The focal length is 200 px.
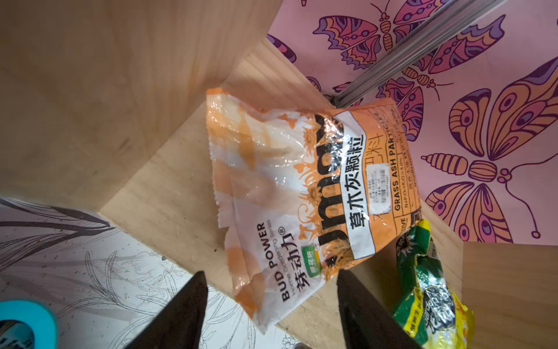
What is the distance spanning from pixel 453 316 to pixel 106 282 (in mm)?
389

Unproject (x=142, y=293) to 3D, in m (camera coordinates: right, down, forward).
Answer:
(-0.189, 0.162, 0.280)

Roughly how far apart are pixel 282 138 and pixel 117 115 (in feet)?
0.283

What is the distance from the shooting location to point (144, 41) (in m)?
0.060

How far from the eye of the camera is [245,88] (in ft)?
0.578

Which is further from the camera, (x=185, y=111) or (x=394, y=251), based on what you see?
(x=394, y=251)

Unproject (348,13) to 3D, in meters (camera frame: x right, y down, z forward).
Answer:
(0.134, -0.267, 0.356)

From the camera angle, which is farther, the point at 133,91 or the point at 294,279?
the point at 294,279

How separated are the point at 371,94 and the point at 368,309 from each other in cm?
54.2

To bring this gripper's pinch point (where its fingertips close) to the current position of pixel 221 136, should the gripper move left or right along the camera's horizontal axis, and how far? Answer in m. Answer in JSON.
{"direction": "left", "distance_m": 0.035}

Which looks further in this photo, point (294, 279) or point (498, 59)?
point (498, 59)

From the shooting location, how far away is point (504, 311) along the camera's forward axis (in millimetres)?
216

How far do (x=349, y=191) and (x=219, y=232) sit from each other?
0.101 m

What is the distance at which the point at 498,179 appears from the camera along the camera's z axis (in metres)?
0.299

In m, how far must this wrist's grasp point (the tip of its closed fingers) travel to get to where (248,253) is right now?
0.029

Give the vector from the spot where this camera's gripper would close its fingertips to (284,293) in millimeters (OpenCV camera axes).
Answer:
(5, 17, 22)

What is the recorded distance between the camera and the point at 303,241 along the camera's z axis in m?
0.133

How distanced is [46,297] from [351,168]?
0.378 metres

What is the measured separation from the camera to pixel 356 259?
0.495 feet

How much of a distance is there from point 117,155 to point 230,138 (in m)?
0.059

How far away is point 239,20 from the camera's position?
110 millimetres

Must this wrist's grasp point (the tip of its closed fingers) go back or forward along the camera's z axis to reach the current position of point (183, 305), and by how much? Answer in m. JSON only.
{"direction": "back", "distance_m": 0.023}

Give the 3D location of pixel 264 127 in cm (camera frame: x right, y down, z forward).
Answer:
(-0.6, -2.6, 12.7)

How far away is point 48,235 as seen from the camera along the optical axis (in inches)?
9.88

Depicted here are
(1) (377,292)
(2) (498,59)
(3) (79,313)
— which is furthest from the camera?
(2) (498,59)

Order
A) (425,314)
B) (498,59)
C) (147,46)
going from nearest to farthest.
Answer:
(147,46) < (425,314) < (498,59)

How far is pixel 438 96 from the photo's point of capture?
0.375 meters
